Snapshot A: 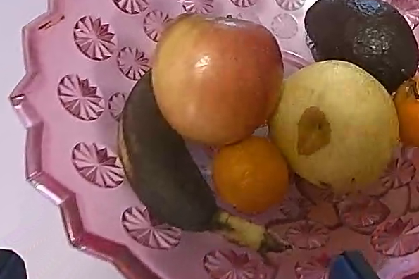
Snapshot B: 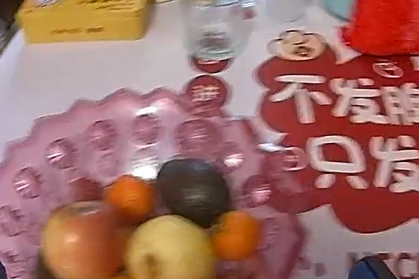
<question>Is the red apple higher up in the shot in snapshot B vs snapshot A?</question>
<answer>No.</answer>
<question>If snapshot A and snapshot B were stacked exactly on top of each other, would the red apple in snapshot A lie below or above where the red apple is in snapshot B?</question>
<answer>Above.</answer>
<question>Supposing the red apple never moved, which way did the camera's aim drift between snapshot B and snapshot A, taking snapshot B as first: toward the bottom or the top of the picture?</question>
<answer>The bottom.</answer>
